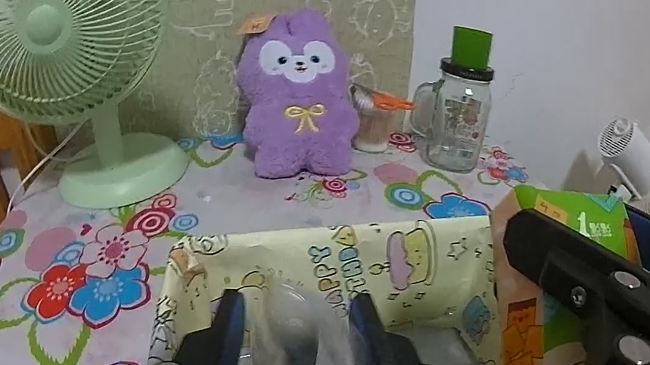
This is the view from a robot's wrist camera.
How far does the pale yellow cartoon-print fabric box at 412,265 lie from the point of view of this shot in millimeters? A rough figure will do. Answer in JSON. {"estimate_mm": 210}
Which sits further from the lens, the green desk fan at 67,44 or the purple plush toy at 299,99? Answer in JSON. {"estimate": "purple plush toy"}
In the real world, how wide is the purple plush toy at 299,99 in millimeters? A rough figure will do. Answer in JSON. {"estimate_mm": 126}
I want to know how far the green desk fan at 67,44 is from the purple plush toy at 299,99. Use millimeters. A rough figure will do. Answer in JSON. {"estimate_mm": 254}
